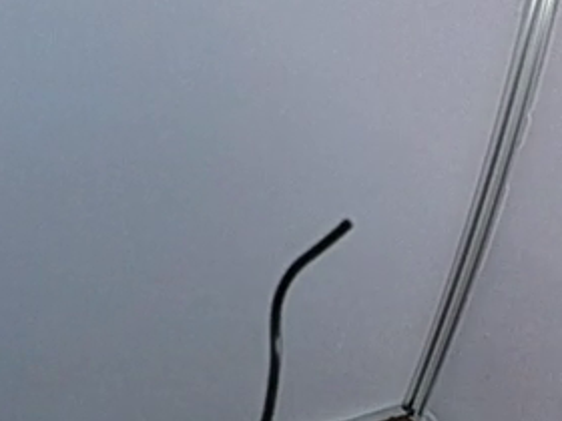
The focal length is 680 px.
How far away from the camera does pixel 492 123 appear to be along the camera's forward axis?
3.096ft

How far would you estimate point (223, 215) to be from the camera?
2.425 feet

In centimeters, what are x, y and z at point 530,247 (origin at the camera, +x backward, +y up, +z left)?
(-92.9, -5.0, -36.0)

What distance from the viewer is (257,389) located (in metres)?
0.880

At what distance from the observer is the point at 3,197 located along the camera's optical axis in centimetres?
58.8

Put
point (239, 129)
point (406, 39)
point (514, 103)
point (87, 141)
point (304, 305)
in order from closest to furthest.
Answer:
point (87, 141) → point (239, 129) → point (406, 39) → point (304, 305) → point (514, 103)

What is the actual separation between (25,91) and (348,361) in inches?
24.04

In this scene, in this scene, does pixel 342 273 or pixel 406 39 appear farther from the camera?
pixel 342 273

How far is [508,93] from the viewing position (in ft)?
3.048

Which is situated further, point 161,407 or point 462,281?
point 462,281

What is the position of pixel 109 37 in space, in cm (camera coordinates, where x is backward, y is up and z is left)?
(-59.0, 16.0, 15.4)

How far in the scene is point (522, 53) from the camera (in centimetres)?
90.6

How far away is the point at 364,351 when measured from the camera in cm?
97.6

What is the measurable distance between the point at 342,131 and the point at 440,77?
168mm

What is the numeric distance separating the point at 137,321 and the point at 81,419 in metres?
0.141

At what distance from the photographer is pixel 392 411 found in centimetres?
105.8

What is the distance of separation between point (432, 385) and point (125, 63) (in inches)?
29.50

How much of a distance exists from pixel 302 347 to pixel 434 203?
0.894 feet

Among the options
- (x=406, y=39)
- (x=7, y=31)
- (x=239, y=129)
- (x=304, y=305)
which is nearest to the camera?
(x=7, y=31)

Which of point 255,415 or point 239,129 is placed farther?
point 255,415

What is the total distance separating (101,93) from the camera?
0.607m

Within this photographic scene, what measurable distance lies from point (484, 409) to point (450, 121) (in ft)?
1.470

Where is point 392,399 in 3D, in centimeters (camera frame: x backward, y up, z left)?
(-106.9, -30.8, -18.6)
